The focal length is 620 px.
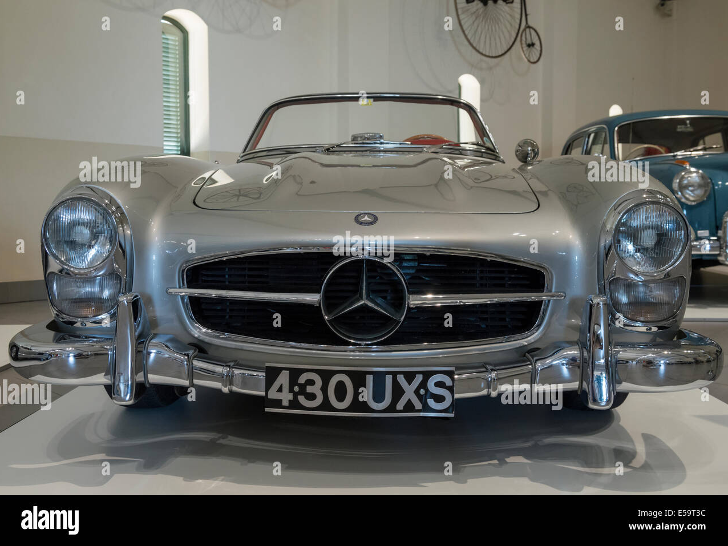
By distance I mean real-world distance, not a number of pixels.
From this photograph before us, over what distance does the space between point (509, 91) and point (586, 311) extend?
6842mm

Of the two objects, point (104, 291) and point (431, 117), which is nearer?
point (104, 291)

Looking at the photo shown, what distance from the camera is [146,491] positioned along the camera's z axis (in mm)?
1351

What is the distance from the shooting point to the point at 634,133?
4.24 m

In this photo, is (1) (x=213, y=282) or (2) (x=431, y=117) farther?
(2) (x=431, y=117)

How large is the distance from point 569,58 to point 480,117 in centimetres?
611

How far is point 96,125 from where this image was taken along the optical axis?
4.56 m

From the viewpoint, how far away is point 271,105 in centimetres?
267

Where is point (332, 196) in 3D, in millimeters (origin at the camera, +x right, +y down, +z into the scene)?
(-78, -192, 1555)

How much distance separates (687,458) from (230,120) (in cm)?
500

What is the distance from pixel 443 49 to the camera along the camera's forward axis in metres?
7.04

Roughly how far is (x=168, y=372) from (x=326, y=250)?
17.7 inches

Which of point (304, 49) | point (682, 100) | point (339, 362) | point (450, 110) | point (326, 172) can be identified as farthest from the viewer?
point (682, 100)

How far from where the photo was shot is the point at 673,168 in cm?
358

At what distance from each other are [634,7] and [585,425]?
878 centimetres

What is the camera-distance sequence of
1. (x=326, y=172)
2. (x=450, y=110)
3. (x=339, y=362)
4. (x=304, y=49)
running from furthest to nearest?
(x=304, y=49), (x=450, y=110), (x=326, y=172), (x=339, y=362)

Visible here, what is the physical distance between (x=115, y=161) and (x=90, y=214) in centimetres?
31

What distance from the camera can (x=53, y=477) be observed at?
144cm

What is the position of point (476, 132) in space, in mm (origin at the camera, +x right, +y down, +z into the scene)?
(475, -592, 2606)

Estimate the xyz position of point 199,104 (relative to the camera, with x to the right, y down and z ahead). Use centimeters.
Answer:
(-150, -154, 564)

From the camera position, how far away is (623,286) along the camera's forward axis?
4.79ft

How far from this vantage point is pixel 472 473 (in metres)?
1.44

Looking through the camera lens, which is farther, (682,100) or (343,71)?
(682,100)
